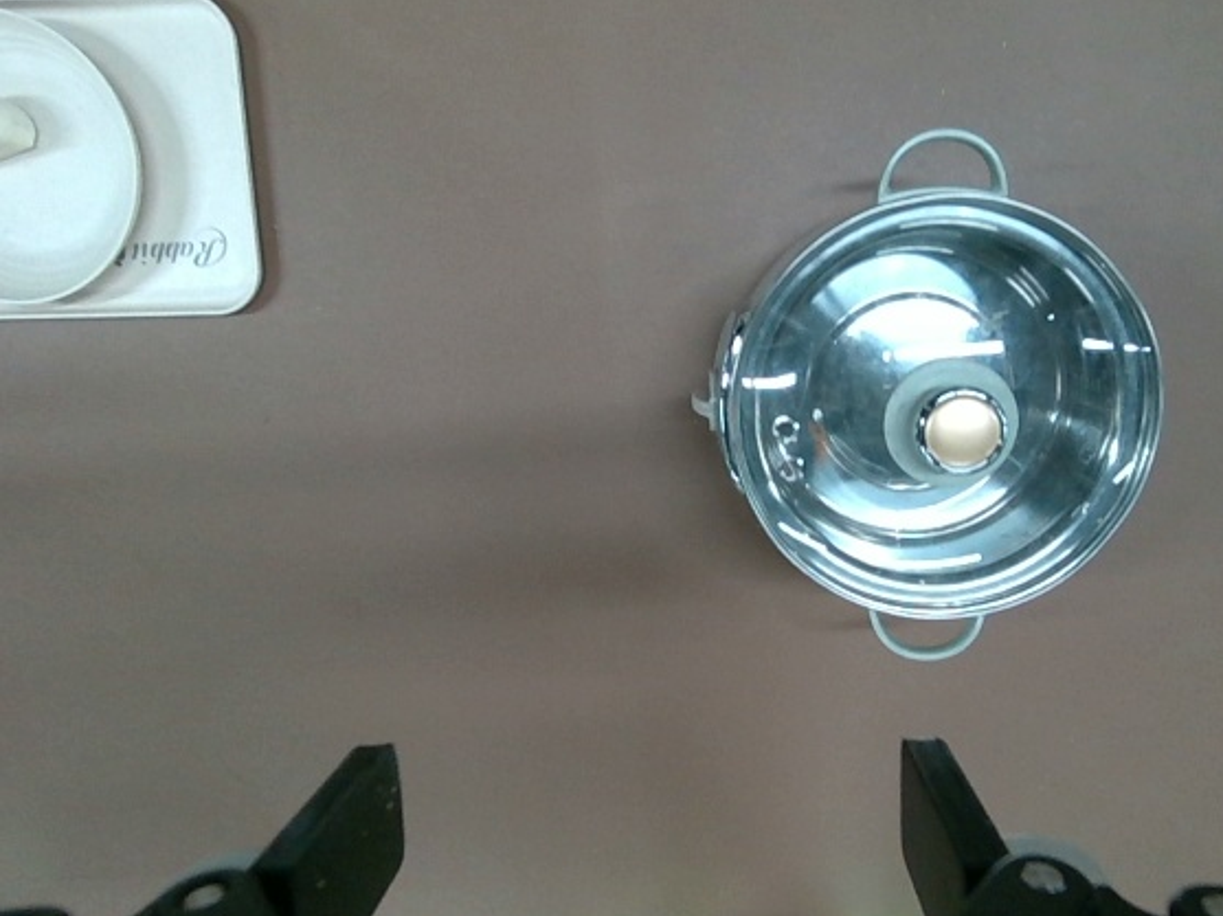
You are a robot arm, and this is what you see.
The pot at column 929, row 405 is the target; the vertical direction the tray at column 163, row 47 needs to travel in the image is down.
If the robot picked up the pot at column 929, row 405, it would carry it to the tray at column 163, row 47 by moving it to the left in the frame.
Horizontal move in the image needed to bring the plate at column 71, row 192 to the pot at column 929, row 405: right.
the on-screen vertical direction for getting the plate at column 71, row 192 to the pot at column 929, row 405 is down
